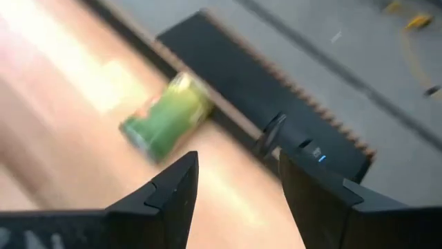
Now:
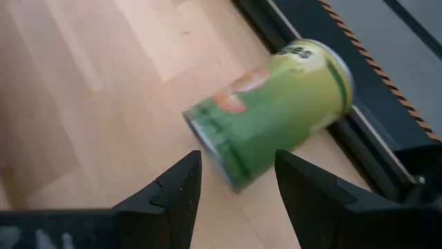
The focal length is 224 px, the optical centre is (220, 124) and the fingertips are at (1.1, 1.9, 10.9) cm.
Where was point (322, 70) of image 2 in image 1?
[187, 88]
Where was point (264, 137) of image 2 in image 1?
[167, 129]
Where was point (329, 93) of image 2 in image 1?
[192, 99]
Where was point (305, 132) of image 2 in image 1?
[187, 123]
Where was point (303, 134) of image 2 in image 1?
[187, 124]
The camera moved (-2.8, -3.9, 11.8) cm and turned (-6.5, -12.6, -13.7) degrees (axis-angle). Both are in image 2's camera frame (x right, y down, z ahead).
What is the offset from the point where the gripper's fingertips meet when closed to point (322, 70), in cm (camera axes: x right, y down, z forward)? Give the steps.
Same point in image 1: (187, 88)
Lens distortion: small
With the camera's turn undone = (187, 88) rotated by (6.5, 12.6, 13.7) degrees = (249, 61)
Shift in x = 249 - 322 = -73 px
Pixels from centre = 249 - 220 = 29 px
Depth = (focal length * move right - pixels from centre * move ahead) / shift = (224 * (-2.8) - 29 * 11.8) / (-73) = (-627.2 - 342.2) / (-73) = -969.4 / (-73) = 13.3 cm
Right of the camera = (x - centre x) * depth / focal length = (322 - 220) * 13.3 / 224 = 6.1 cm
Down from the camera = (y - centre y) * depth / focal length = (70 - 124) * 13.3 / 224 = -3.2 cm
Offset = (right, down, depth) - fingertips = (6.1, -3.2, 13.3) - (1.1, 1.9, 10.9) = (5.0, -5.1, 2.4) cm
If I closed now, would that point be between the fingertips? no
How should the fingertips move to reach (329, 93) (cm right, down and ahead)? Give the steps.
Same point in image 1: (192, 99)
Lens distortion: small
With the camera's turn undone = (192, 99) rotated by (6.5, 12.6, 13.7) degrees = (251, 73)
Shift in x = 251 - 329 = -78 px
Pixels from centre = 251 - 220 = 31 px
Depth = (focal length * move right - pixels from centre * move ahead) / shift = (224 * (-2.8) - 31 * 11.8) / (-78) = (-627.2 - 365.8) / (-78) = -993 / (-78) = 12.7 cm
Right of the camera = (x - centre x) * depth / focal length = (329 - 220) * 12.7 / 224 = 6.2 cm
Down from the camera = (y - centre y) * depth / focal length = (93 - 124) * 12.7 / 224 = -1.8 cm
Offset = (right, down, depth) - fingertips = (6.2, -1.8, 12.7) - (1.1, 1.9, 10.9) = (5.1, -3.7, 1.8) cm
If I closed now, would that point be between the fingertips? no
